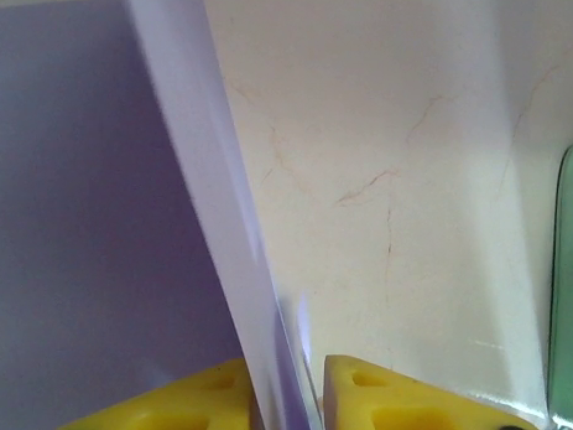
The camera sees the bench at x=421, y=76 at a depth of 228 mm.
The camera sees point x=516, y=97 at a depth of 313 mm.
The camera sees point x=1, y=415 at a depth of 113 mm.
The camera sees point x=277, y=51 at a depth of 161 mm.
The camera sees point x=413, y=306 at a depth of 245 mm.
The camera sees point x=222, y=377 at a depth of 82 mm.
